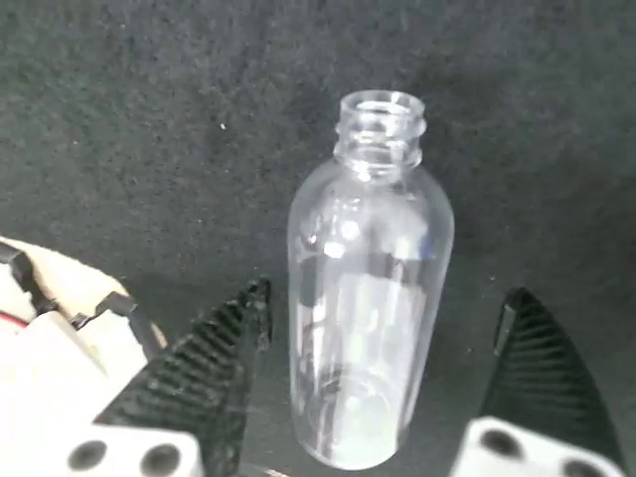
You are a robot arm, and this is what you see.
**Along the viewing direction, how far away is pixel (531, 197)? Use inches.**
I'd estimate 4.7in.

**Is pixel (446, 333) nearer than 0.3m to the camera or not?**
Yes.

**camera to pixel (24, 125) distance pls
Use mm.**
Close to 153mm.

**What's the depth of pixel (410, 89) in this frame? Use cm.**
About 11.4cm from the camera.

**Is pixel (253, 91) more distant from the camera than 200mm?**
No.

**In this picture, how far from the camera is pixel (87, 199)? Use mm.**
Its depth is about 163mm.

